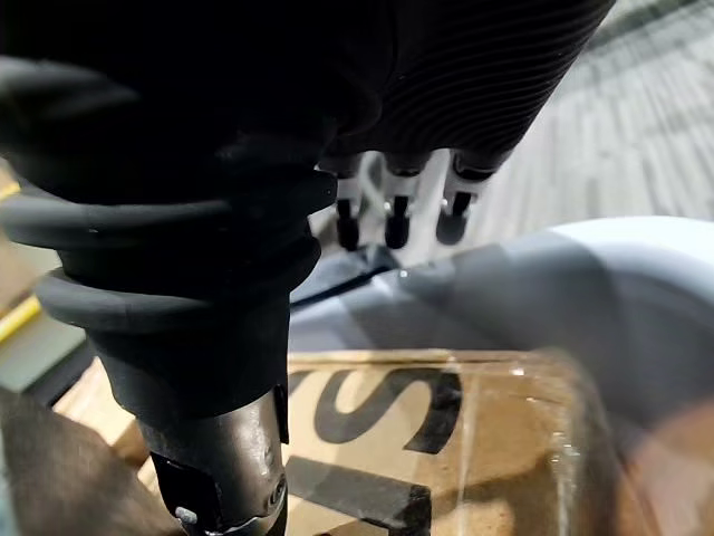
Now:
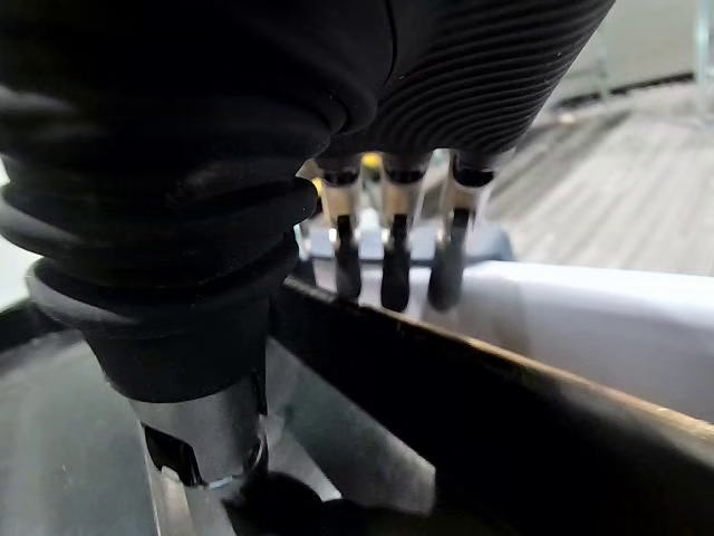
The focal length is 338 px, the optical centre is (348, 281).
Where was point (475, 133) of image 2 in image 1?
on the gripper
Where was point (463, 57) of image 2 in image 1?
on the gripper
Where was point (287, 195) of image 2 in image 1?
on the gripper
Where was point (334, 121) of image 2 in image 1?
on the gripper
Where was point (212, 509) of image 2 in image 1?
out of view
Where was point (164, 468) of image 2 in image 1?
on the gripper
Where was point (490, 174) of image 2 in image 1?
on the gripper
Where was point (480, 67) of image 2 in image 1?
on the gripper
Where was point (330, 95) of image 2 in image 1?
on the gripper
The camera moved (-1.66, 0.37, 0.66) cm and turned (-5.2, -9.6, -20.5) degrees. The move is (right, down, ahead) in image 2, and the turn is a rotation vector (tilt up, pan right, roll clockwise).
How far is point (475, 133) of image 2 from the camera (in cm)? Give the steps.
In image 1: it moves with the camera, so can't triangulate
Estimated depth ≈ 8.8 cm
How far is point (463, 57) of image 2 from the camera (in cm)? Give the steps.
In image 1: it moves with the camera, so can't triangulate
Estimated depth ≈ 6.3 cm
